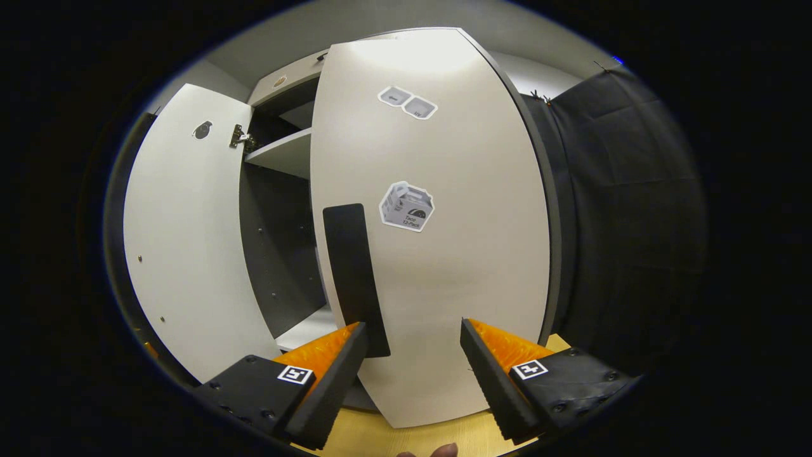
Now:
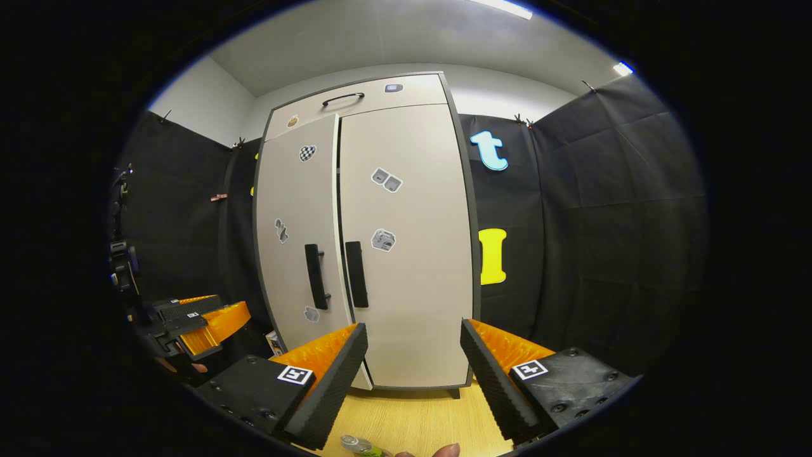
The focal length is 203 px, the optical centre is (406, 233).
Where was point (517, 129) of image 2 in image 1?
[536, 104]
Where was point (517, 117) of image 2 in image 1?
[534, 93]
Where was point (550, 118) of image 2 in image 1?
[569, 94]
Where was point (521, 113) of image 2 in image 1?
[537, 89]
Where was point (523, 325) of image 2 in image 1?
[555, 321]
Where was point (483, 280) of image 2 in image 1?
hidden
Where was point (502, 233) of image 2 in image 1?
hidden
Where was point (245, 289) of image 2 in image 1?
hidden
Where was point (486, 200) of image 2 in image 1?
hidden
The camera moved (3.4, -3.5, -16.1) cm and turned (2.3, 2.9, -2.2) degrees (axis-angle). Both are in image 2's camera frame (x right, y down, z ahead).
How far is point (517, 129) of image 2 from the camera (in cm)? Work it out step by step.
Match in image 1: (536, 104)
Lens distortion: too large to triangulate
Estimated depth: about 100.7 cm
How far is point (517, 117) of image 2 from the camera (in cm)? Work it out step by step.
Match in image 1: (534, 93)
Lens distortion: too large to triangulate
Estimated depth: about 103.0 cm
